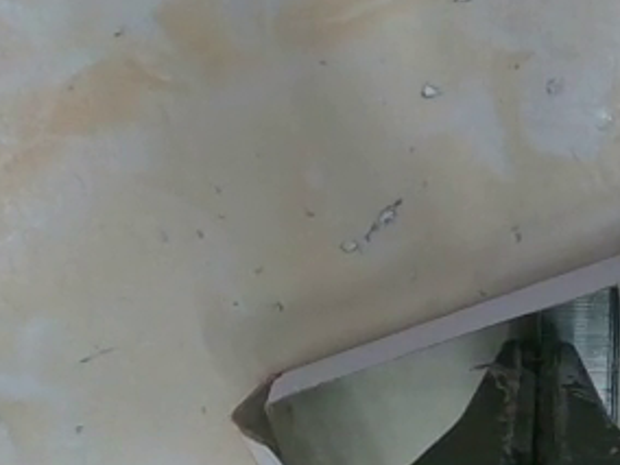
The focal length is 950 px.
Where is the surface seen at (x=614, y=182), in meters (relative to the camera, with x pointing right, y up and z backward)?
(0.045, 0.008, -0.135)

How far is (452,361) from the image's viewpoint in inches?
5.82

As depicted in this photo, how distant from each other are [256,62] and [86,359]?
0.053m

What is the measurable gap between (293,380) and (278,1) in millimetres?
57

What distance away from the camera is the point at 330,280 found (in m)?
0.144

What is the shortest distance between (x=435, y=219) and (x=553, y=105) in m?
0.024

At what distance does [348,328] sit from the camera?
0.147 metres

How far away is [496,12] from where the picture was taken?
0.125m

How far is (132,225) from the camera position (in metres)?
0.141

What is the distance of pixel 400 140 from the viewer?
13.4cm

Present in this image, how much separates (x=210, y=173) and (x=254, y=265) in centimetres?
1.5

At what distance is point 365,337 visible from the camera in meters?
0.148

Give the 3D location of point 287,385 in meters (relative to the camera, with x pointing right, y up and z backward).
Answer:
(-0.003, -0.023, -0.150)

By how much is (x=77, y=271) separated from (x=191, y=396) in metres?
0.026

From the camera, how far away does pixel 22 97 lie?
0.134 m

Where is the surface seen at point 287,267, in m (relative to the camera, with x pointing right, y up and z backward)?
(-0.003, -0.005, -0.143)

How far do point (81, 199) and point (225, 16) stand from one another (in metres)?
0.033

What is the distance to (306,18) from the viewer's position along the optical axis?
0.127 meters
